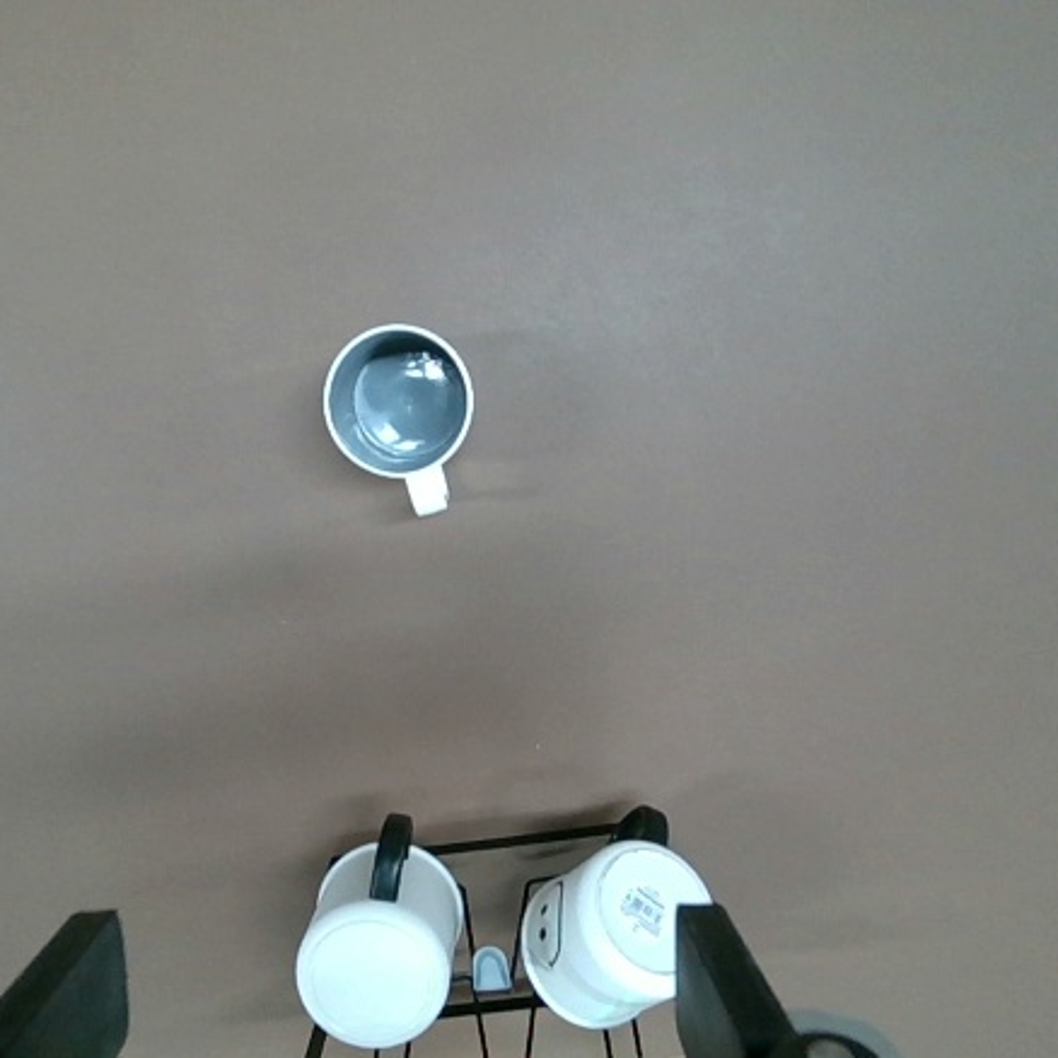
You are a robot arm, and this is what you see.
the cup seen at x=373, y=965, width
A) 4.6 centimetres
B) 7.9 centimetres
B)
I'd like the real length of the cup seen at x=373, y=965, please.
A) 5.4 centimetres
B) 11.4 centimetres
B)
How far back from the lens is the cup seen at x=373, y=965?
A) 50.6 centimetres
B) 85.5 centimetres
A)
